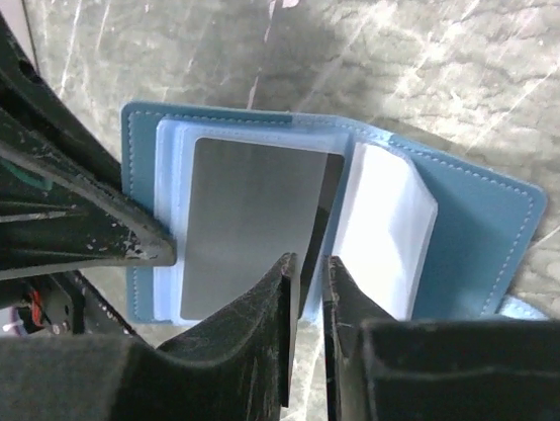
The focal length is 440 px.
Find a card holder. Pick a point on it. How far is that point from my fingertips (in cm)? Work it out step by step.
Where the fingertips would meet: pixel (310, 265), depth ~ 14.9 cm
Card holder: pixel (431, 220), depth ~ 14.6 cm
Ahead = object depth - fingertip depth = 14.6 - 14.9 = -0.3 cm
Right of the fingertips ~ 4.0 cm
Down from the fingertips ~ -1.5 cm
Total distance = sqrt(ahead**2 + right**2 + down**2) = sqrt((-0.3)**2 + 4.0**2 + (-1.5)**2) = 4.3 cm
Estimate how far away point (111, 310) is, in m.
0.347
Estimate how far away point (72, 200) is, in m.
0.150
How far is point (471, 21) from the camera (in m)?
0.146
